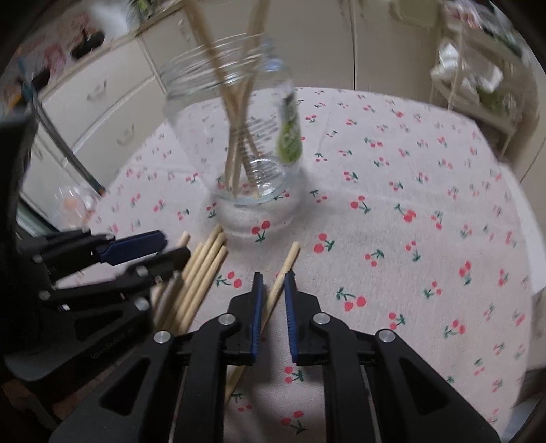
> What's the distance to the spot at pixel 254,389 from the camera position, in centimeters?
9.6 cm
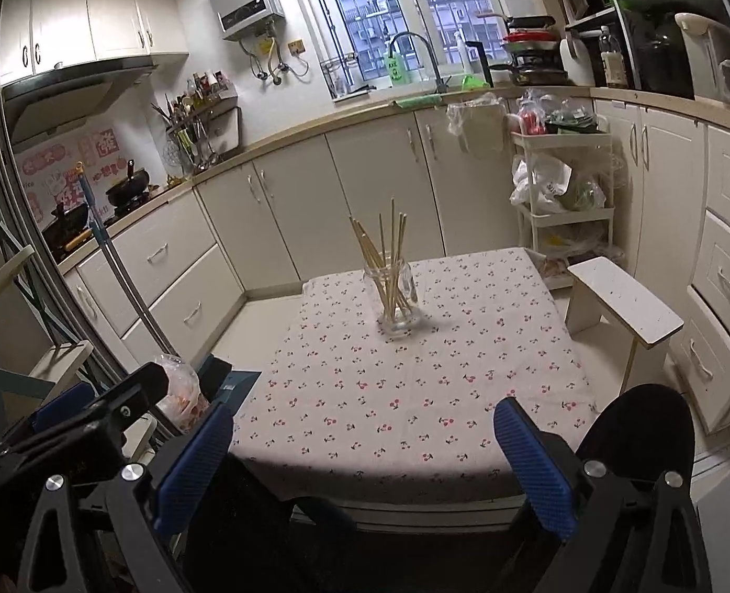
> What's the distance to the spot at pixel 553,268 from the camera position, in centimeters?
109.9 cm
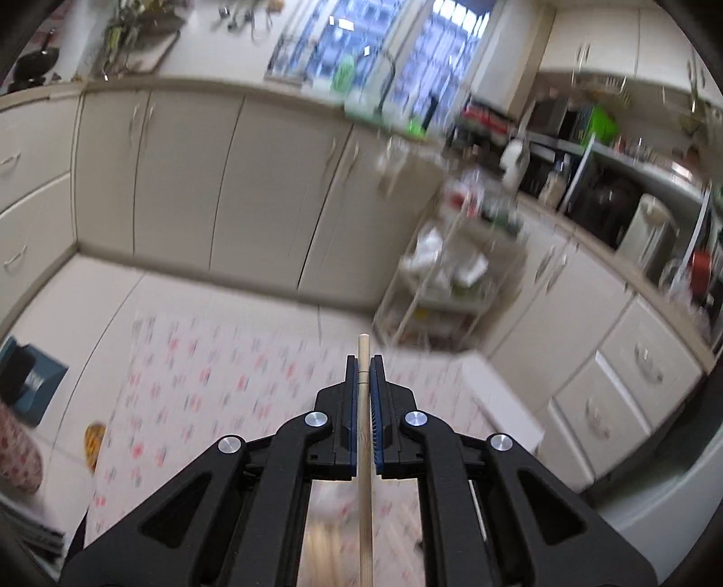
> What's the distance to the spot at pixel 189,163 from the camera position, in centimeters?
74.5 cm
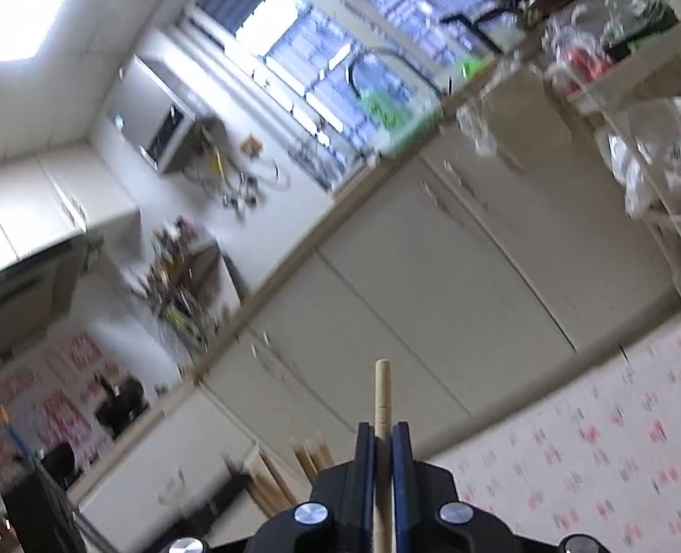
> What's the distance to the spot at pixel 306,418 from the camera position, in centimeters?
130.5 cm
